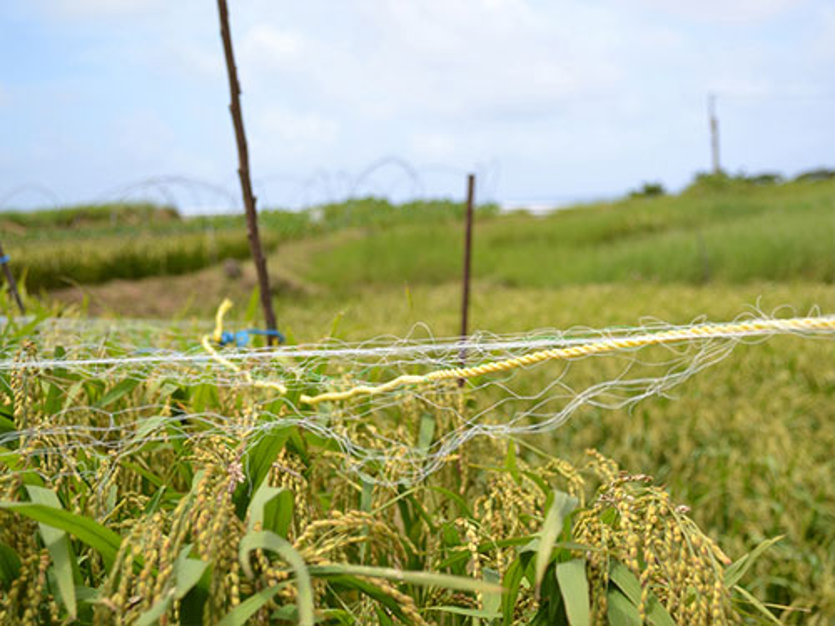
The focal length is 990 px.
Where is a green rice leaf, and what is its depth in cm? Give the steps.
Pixel: (409, 578)
Edge pixels: (309, 568), (503, 590)
Apparent size = √((503 - 309)² + (590 - 568)²) = 195 px
Physical size ≈ 19.5 cm
Distance = focal length × physical size / apparent size = 990 × 19.5 / 195 = 99.0 cm
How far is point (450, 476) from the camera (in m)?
1.461
